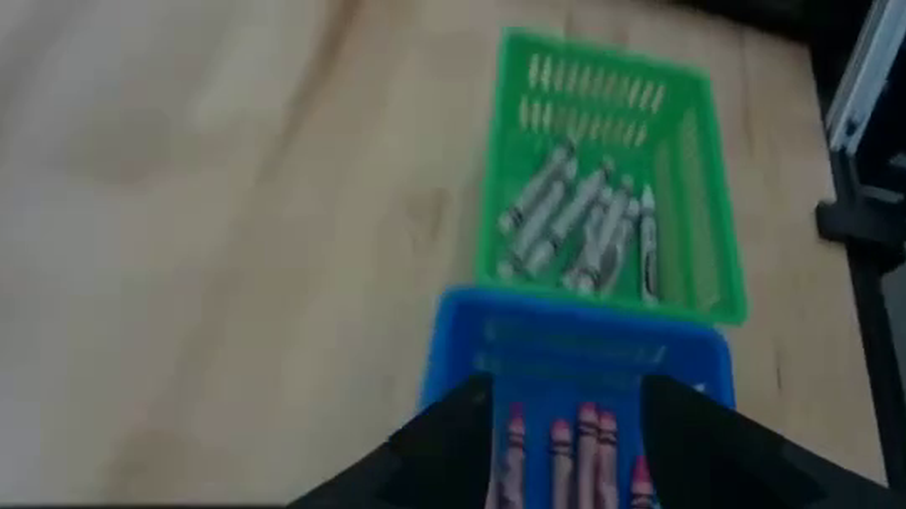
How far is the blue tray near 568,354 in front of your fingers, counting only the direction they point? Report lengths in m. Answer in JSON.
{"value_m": 0.106}
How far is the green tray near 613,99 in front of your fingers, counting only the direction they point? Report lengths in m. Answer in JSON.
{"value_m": 0.215}
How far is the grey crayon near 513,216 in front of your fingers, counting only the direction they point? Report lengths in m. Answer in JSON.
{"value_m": 0.177}
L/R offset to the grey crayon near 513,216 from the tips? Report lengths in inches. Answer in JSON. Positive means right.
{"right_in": -0.7}
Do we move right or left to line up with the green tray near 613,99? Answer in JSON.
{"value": "right"}
